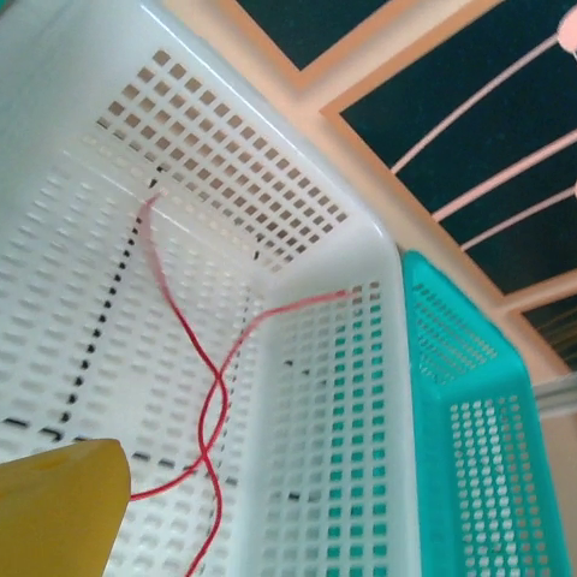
The teal basket at (489, 517) never gets reached by a sideways scan starting at the image centre if the scan goes which way, left or right?
Answer:
Left
Suppose another picture is butted against this photo's right edge. Is the teal basket at (489, 517) nearer that shared border than the opposite edge?
Answer:
Yes
